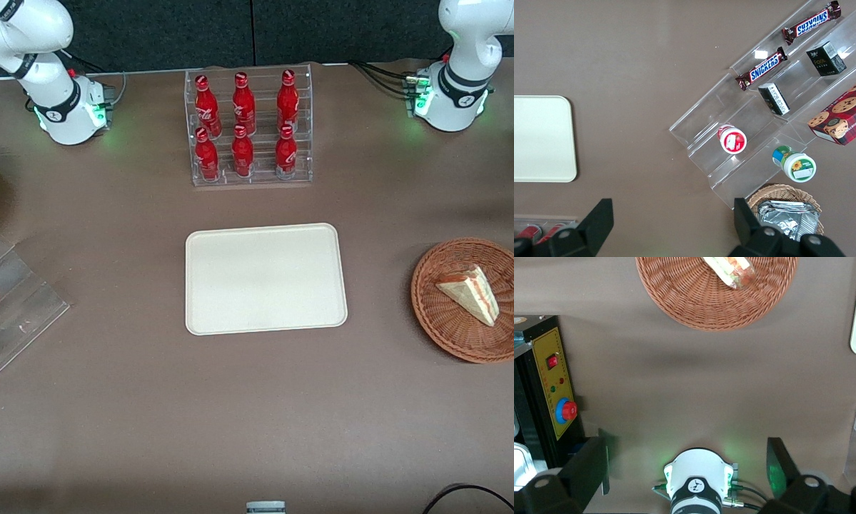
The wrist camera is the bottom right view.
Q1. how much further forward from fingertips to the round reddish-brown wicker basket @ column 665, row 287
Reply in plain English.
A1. 0.403 m along the approach axis.

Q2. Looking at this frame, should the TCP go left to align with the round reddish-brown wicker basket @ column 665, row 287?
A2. Yep.

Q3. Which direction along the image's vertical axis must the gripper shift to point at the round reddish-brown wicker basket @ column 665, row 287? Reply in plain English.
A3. It's up.

